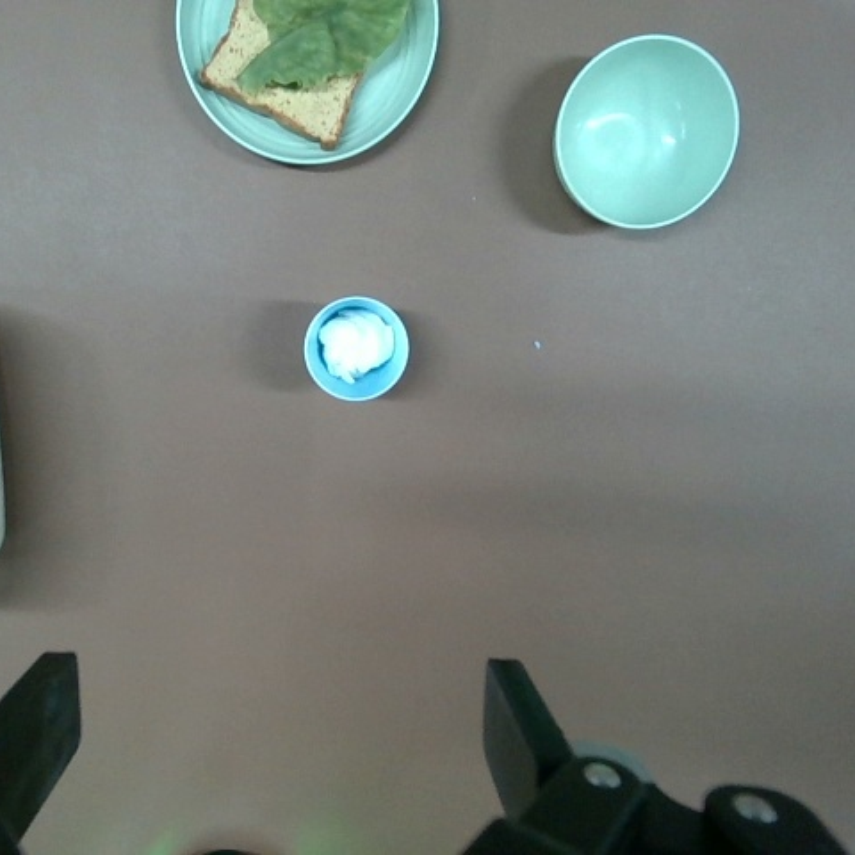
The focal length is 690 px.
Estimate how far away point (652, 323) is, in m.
0.586
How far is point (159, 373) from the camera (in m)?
0.598
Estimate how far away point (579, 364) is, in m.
0.594
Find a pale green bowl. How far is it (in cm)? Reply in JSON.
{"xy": [647, 132], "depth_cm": 54.5}
